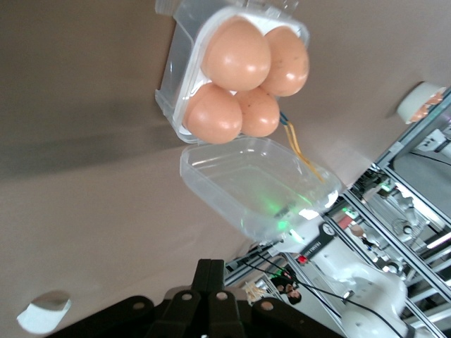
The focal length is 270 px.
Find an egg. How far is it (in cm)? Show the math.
Pixel: (237, 56)
Edge pixels: (217, 84), (259, 31)
Size in pixels = sqrt((259 - 217)**2 + (84 - 31)**2) = 68 px
Actual size ~ 3.9 cm
Distance from the camera = focal length * actual size / size in pixels = 270 * 3.9 / 68 = 15.5 cm
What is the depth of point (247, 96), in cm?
21.1
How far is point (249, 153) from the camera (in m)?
0.263
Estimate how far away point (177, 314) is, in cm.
10.2
